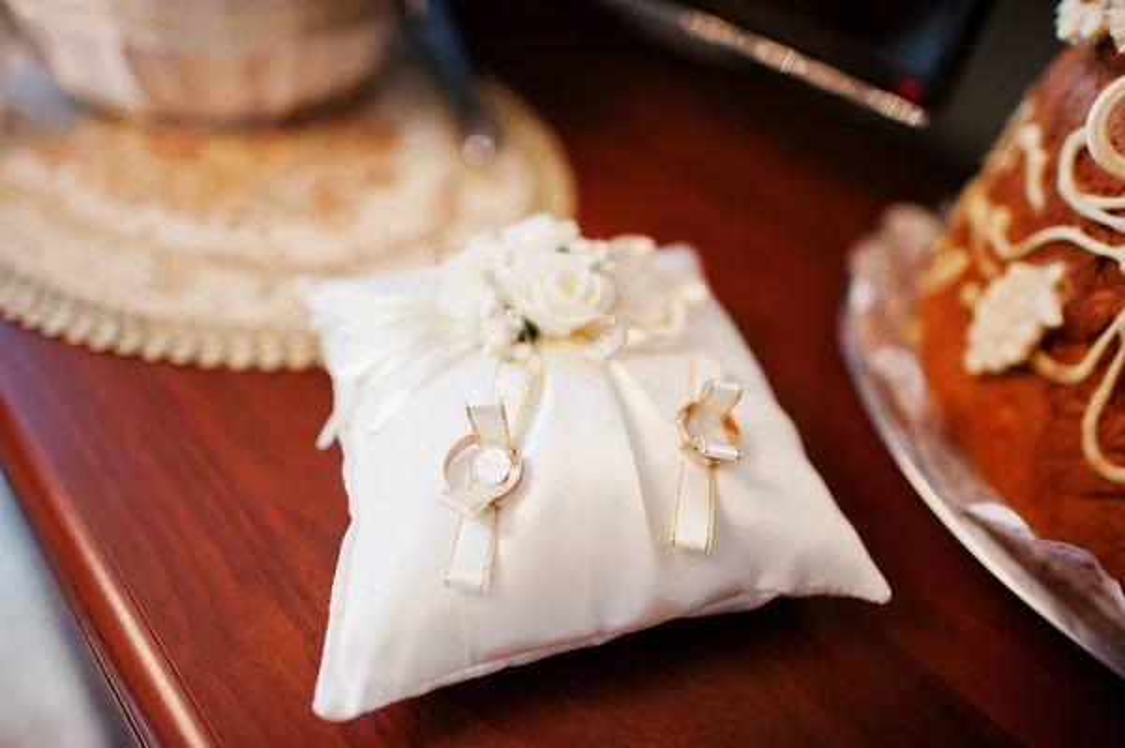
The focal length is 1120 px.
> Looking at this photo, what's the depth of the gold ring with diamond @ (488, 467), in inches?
11.9
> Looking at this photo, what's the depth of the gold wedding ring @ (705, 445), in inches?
12.3
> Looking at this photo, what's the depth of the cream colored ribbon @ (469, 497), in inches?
11.6
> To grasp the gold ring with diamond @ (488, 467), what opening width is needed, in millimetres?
21
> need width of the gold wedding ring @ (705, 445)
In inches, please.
0.7
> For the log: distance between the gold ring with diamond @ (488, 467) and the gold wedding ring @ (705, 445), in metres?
0.061
